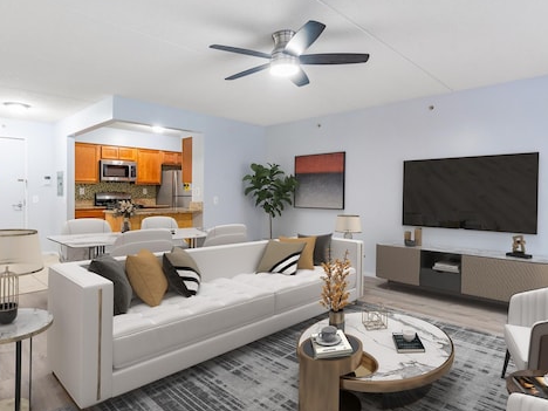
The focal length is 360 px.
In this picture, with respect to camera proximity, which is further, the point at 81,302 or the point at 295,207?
the point at 295,207

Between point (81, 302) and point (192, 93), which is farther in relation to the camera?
point (192, 93)

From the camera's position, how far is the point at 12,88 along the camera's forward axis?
4183mm

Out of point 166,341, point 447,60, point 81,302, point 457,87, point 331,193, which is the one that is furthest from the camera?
point 331,193

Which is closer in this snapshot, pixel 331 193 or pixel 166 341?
pixel 166 341

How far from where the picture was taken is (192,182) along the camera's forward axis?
6277 millimetres

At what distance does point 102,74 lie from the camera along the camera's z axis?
3.78 metres

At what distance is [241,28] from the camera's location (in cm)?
280

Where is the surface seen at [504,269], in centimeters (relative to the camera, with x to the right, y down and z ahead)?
(242, 68, 416)

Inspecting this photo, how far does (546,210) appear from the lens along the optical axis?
4.32 meters

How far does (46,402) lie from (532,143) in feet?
17.1

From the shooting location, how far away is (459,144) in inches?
191

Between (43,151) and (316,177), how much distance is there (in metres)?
5.04

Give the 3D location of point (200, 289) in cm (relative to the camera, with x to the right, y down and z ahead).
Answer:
(-66, 74, 314)

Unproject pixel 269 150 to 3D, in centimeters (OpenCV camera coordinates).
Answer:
(-11, -107, 699)

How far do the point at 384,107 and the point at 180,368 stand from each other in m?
4.55

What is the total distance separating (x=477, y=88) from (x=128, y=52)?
4092mm

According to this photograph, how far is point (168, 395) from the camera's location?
2.22 metres

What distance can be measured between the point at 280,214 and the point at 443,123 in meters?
2.98

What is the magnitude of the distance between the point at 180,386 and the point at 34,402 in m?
0.88

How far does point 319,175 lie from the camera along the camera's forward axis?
6.20 meters

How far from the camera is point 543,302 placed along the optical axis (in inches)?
108

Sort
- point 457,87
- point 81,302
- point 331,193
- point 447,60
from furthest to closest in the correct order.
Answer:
point 331,193
point 457,87
point 447,60
point 81,302
